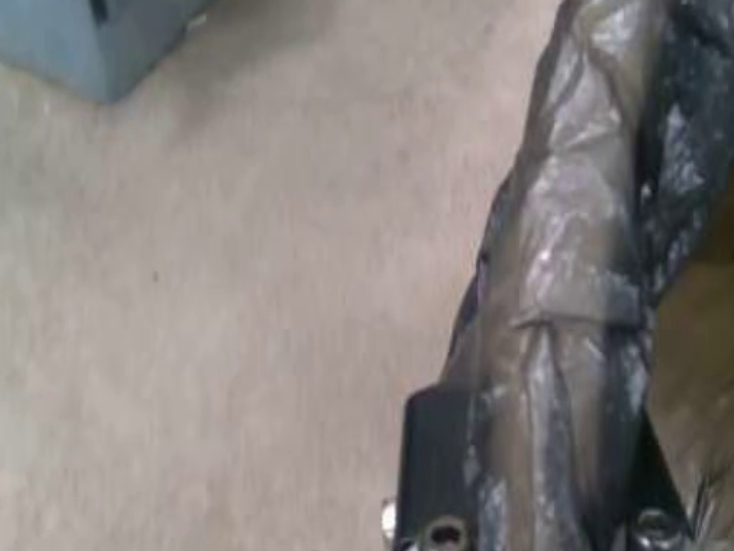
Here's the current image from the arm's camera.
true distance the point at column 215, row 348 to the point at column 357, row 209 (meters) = 0.147
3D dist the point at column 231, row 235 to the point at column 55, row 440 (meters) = 0.167
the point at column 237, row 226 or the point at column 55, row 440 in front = point at column 55, row 440
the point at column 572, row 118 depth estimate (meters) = 0.133
